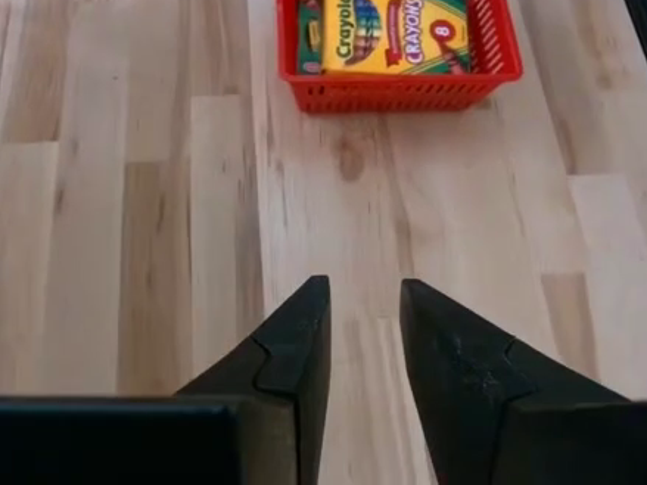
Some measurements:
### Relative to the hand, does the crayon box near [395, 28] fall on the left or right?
Right.

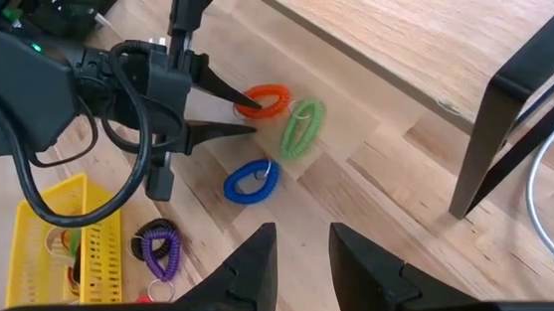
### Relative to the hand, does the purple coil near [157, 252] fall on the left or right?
Left.

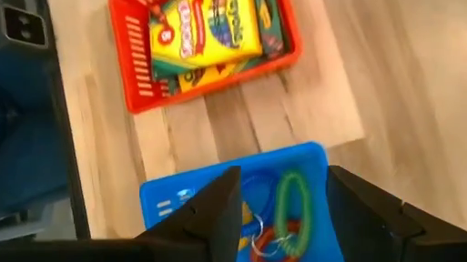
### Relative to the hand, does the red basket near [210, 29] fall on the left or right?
Left.

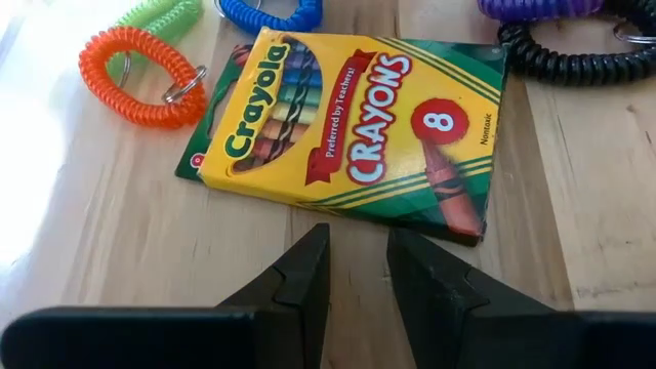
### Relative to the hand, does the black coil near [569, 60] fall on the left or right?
Right.

